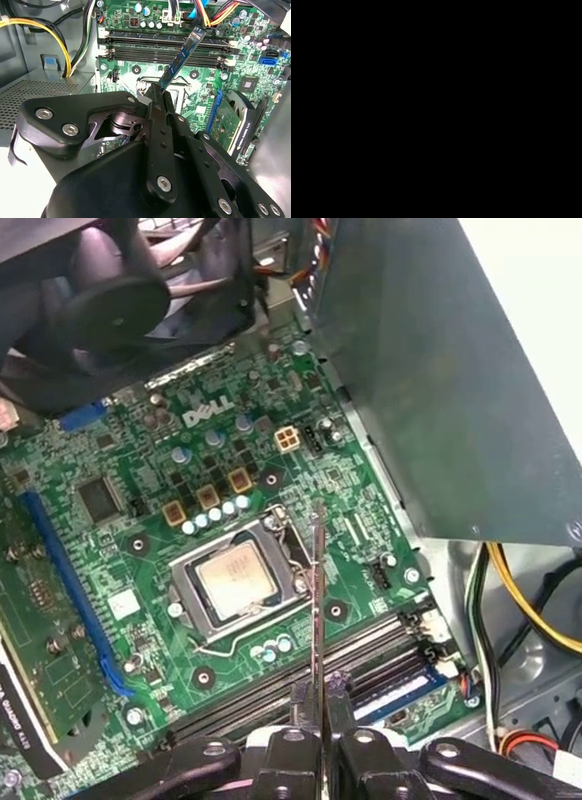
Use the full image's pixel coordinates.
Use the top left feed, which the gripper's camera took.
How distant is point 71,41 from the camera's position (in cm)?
23.4

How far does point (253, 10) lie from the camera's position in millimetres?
192

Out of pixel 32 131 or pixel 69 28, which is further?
pixel 69 28

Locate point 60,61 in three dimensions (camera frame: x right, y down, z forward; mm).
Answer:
(-118, -65, 249)

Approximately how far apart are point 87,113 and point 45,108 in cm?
1.8

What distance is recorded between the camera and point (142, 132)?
0.103m

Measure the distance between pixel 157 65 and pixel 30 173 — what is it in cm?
18.9

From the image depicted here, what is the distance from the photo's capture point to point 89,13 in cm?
19.8

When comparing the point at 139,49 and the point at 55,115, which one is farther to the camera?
the point at 139,49

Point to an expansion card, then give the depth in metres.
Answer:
[227, 123], 0.208 metres

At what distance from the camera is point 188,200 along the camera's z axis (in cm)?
7.2

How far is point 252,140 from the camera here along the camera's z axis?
272mm

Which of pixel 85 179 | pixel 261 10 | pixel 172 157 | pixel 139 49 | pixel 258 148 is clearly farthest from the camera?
pixel 258 148

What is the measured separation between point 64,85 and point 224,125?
7.75 inches

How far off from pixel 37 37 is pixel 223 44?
229 mm

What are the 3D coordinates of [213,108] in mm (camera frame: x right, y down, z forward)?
(96, 1, 252)

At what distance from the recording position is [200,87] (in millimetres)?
243

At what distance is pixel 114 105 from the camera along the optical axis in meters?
0.103
